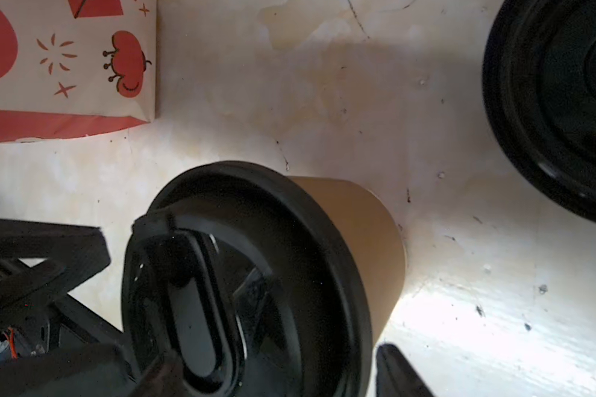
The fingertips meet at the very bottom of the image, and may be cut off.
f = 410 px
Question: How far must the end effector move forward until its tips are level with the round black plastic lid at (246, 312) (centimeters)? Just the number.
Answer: 1.5

